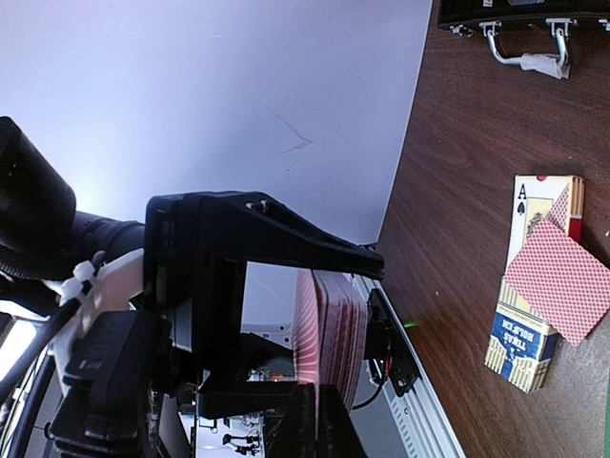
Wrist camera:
Can you measure the spot at pixel (x=168, y=344) to the spot at pixel (x=536, y=397)?
[a] 45.7 cm
[b] 30.1 cm
[b] 30.1 cm

How far are the spot at pixel (x=454, y=76) and the spot at pixel (x=243, y=156) from each other?
[a] 35.8 cm
[b] 67.5 cm
[a] 35.8 cm

Camera distance of the spot at pixel (x=274, y=366)?
[a] 29.2 cm
[b] 49.1 cm
[c] 82.6 cm
[d] 17.3 cm
[d] 17.3 cm

